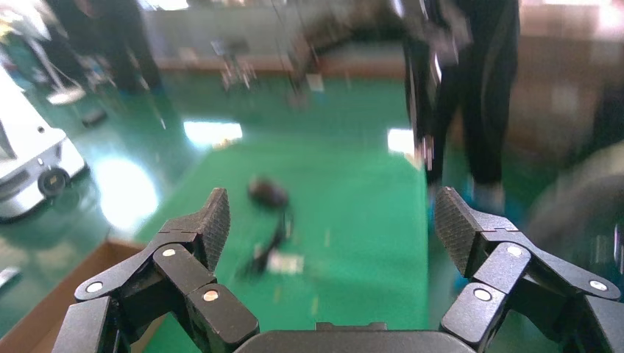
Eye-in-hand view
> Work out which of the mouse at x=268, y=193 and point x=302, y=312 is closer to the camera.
Point x=302, y=312
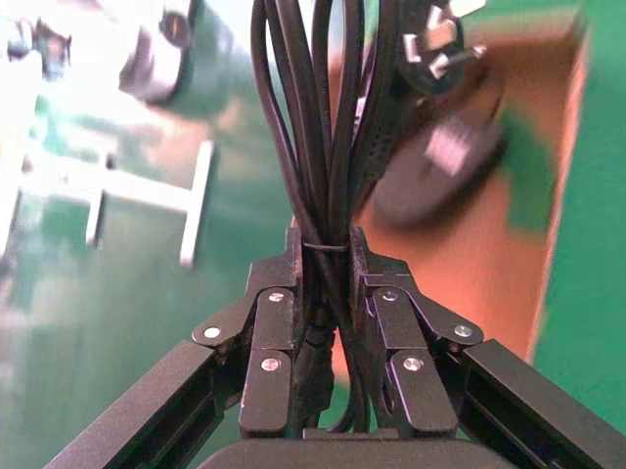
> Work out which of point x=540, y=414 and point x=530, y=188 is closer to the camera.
Point x=540, y=414
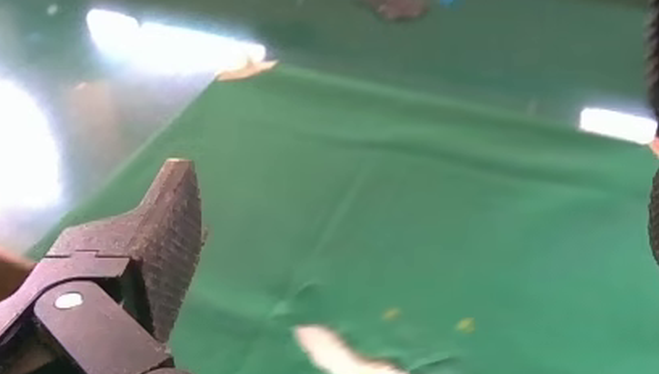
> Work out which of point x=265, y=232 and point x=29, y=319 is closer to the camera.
Point x=29, y=319
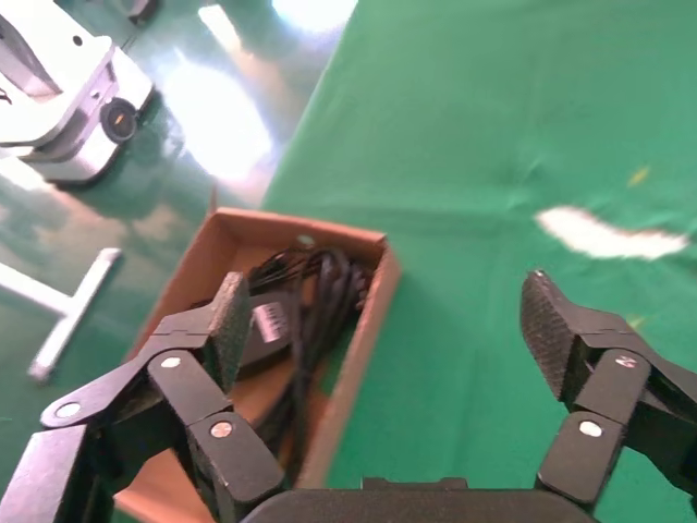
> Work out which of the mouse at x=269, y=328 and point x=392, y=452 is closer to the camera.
Point x=392, y=452
